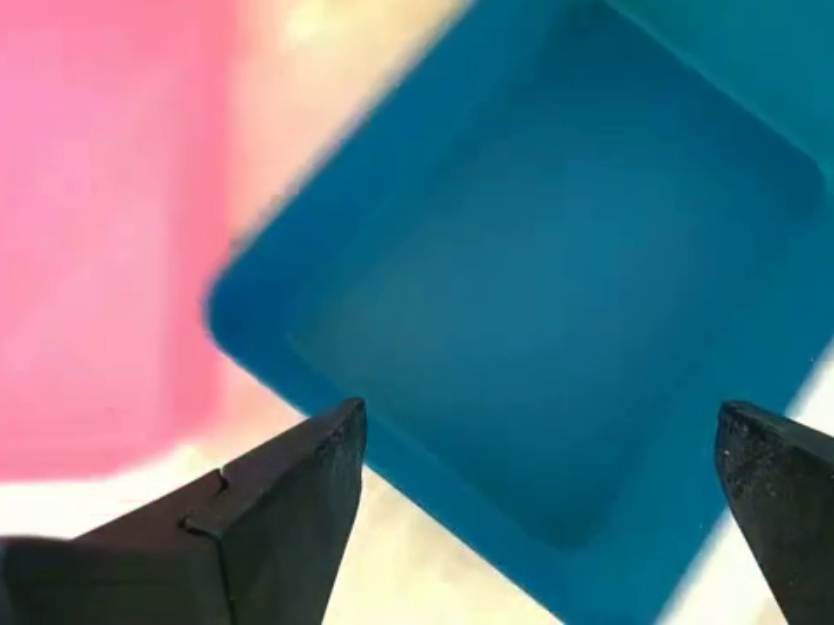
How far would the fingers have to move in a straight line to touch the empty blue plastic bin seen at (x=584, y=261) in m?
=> ~0.168 metres
